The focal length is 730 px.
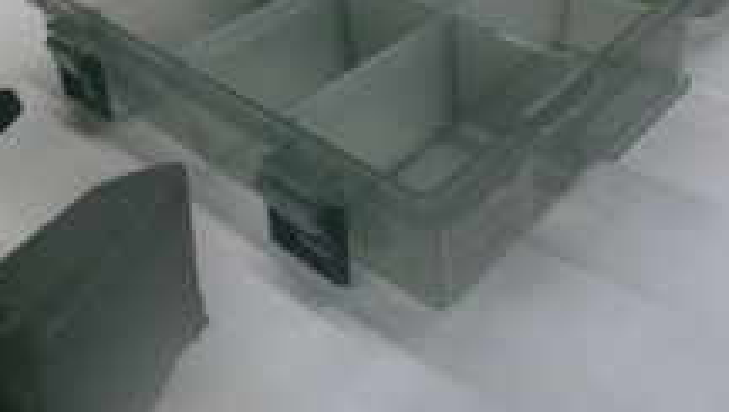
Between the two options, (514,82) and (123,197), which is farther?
(514,82)

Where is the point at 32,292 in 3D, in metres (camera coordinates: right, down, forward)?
(-0.029, 0.008, 0.069)

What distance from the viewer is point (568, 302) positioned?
0.178 metres

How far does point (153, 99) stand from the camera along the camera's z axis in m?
0.236

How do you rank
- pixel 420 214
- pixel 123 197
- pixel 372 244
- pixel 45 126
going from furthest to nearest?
pixel 45 126, pixel 372 244, pixel 420 214, pixel 123 197

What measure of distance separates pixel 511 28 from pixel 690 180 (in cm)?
7.5

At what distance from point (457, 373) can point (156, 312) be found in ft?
0.318

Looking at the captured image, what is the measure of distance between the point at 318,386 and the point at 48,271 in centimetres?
10.7

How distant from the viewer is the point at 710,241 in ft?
0.606

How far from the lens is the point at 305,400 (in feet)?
0.555

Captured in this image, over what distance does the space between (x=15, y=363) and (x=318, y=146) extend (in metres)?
0.111

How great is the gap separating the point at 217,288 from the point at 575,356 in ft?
0.304

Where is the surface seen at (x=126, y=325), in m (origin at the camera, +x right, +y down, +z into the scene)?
(-0.024, 0.012, 0.080)

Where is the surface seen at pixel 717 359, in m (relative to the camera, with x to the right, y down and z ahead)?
(0.079, 0.035, 0.160)

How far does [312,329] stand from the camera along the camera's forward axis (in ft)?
0.602

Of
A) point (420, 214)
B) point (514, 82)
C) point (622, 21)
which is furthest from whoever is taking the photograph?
point (622, 21)

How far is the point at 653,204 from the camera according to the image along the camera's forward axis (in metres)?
0.197

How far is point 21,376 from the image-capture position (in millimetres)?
65

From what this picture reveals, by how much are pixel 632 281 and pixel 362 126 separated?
81 mm

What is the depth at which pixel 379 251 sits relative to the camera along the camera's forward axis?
0.587 feet

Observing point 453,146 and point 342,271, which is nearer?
point 342,271

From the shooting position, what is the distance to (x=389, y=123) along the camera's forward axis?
20.9 cm

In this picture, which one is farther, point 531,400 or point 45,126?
point 45,126
